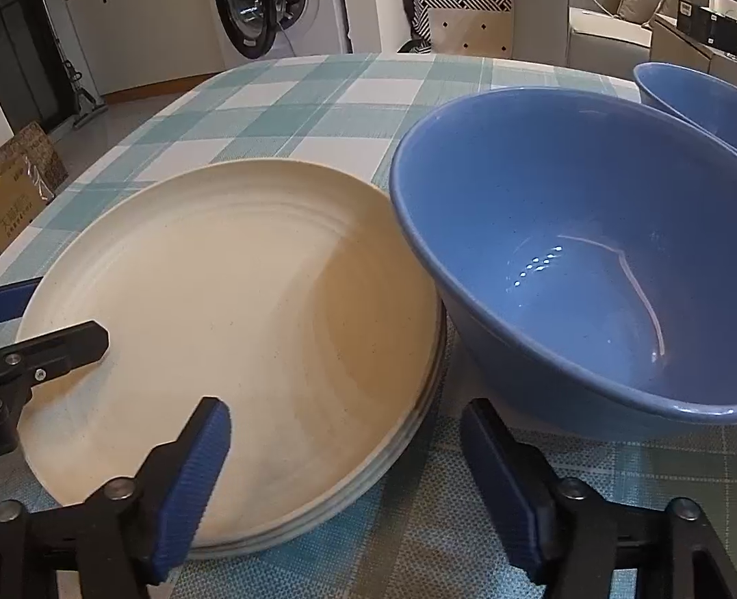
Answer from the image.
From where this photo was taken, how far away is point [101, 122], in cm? 193.5 centimeters or so.
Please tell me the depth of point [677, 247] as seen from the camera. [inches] That's 6.2 inches.
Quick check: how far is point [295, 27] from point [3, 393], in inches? Around 69.9 inches.
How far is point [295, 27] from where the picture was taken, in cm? 144.3 centimeters or so.
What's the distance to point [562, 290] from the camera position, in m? About 0.176 meters from the camera.
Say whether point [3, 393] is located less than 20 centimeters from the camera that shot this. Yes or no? Yes.
